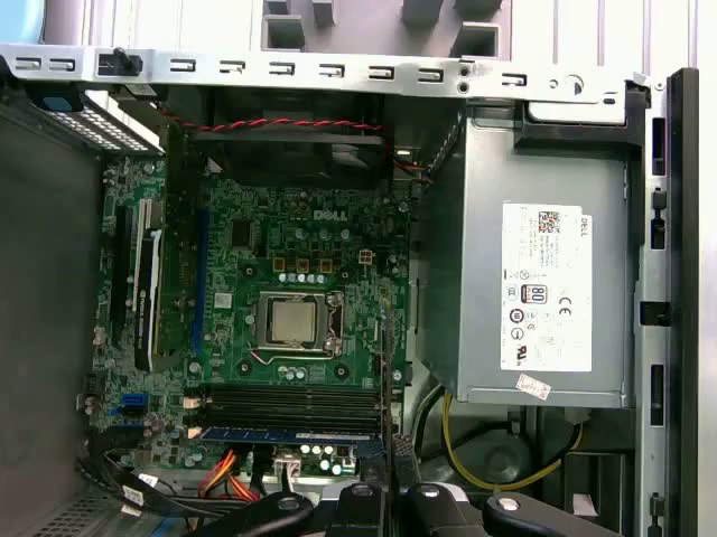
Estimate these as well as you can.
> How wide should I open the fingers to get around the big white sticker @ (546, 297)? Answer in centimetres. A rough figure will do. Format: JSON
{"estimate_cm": 4}
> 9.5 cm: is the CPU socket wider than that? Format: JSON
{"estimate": false}
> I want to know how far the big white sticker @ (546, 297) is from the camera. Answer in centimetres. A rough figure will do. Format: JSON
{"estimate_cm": 21}
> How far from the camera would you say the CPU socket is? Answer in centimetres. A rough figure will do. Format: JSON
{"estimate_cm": 34}
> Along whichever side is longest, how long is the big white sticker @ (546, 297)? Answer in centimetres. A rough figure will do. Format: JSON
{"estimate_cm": 8}
